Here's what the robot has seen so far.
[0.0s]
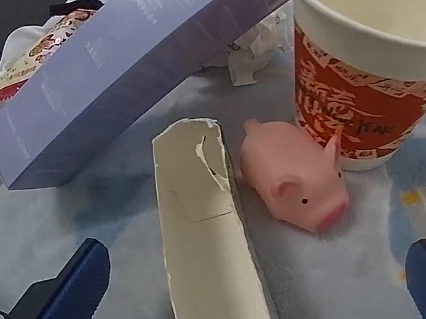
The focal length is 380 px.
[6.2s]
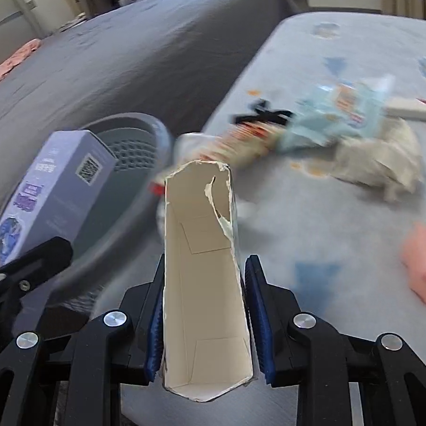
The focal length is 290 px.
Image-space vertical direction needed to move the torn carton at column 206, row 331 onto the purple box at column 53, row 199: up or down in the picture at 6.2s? up
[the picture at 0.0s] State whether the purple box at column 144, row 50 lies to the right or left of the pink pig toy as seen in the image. left
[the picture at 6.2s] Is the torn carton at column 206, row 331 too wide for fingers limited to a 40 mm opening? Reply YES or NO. NO
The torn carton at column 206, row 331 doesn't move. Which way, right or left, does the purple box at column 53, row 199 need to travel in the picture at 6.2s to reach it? right
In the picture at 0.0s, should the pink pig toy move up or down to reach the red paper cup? up
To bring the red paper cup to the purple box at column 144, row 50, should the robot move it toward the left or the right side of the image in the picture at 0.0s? left
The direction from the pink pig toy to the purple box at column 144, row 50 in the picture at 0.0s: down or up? up
